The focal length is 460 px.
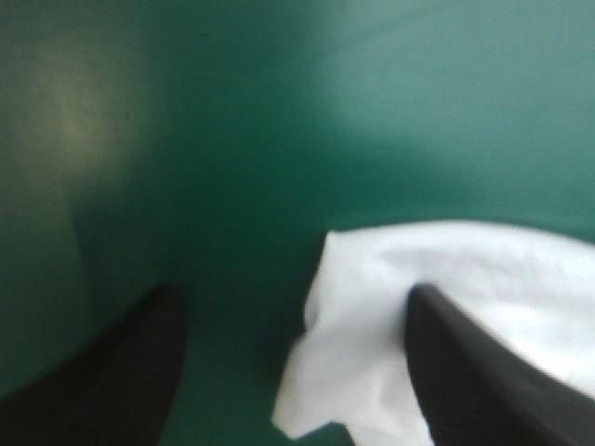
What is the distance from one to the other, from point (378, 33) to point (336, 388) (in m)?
0.099

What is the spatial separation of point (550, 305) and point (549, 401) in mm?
66

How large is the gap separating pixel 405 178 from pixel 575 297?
6.0 cm

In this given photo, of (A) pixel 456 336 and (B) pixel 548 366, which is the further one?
(B) pixel 548 366

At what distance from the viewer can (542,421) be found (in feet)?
0.209

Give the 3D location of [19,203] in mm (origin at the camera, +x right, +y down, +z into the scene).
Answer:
(-67, 1, 114)

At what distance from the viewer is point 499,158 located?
11.5 centimetres

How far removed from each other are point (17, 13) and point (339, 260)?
0.092 meters

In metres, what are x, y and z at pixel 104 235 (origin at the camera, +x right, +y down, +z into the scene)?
(-0.048, 0.009, 0.118)

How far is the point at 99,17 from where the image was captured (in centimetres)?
9.9

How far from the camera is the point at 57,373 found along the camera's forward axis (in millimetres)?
78

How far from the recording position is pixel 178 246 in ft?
0.394

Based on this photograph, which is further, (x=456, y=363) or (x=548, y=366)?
(x=548, y=366)

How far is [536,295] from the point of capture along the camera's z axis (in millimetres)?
126

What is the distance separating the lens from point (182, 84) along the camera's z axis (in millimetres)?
104

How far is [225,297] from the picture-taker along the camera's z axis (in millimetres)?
127

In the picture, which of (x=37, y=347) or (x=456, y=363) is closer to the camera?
(x=456, y=363)

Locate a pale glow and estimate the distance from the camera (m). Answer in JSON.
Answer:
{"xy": [70, 111], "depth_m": 0.106}
